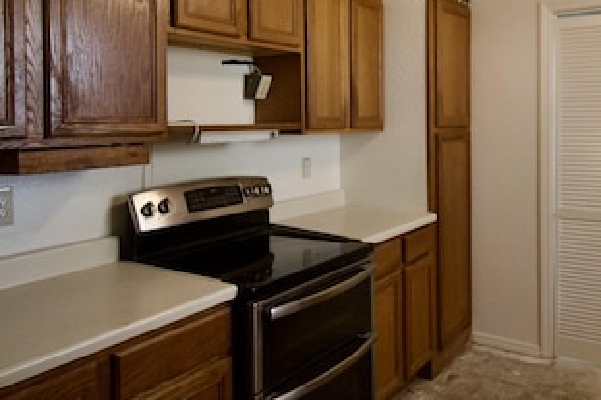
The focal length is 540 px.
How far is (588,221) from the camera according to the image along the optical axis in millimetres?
2955

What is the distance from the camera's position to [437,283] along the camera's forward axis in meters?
2.94

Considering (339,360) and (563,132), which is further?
(563,132)

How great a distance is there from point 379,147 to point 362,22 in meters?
0.71

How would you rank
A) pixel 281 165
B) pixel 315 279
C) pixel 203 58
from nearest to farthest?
pixel 315 279 → pixel 203 58 → pixel 281 165

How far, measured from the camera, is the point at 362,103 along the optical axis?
2812 mm

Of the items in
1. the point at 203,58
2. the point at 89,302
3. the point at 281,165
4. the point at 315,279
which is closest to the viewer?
the point at 89,302

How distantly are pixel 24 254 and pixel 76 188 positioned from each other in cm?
27

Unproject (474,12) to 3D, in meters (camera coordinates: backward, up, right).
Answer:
(-3.11, 1.14, 1.06)

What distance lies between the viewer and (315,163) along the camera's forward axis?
3066 mm

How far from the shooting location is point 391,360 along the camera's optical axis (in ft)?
8.61

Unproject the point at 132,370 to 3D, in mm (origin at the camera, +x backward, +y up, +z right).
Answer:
(-1485, -424, -423)

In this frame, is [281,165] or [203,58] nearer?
[203,58]

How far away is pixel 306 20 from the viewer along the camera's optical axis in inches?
94.3

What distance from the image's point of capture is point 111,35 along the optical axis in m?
1.67

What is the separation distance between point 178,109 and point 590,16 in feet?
7.34

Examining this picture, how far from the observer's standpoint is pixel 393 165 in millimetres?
2997

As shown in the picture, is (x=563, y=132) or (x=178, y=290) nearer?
(x=178, y=290)

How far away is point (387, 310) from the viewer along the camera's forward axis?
2564mm

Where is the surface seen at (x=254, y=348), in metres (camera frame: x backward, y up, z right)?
(-1.76, -0.45, -0.14)

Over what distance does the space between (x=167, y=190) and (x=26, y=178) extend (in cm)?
47

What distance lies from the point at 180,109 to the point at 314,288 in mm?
969

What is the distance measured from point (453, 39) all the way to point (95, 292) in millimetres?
2265
